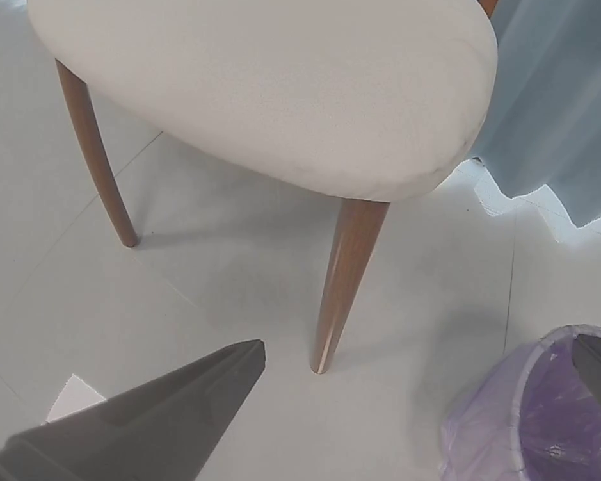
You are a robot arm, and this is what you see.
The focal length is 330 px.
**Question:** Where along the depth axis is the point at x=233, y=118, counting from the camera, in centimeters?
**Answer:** around 14.1 cm

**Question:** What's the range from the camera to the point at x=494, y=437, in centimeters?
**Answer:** around 29.4 cm

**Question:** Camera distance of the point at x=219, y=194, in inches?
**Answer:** around 26.0 in

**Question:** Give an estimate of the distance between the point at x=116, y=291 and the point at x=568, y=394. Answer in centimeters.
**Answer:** around 69.7 cm

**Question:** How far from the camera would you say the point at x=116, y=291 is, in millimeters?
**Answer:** around 560 mm

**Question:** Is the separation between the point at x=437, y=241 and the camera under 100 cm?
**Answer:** yep

